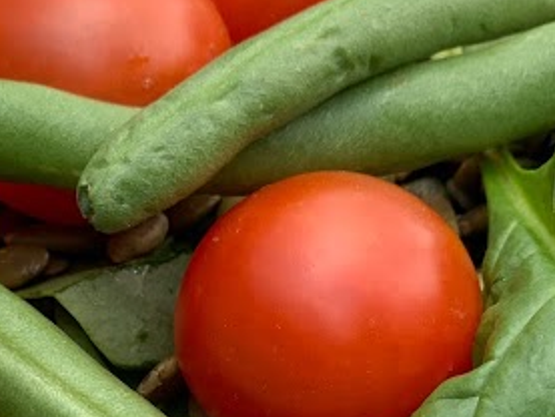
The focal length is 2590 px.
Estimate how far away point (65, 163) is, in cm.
26.9
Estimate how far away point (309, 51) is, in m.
0.27
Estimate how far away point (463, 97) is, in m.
0.28
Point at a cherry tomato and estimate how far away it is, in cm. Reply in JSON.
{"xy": [325, 315], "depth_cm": 25.9}
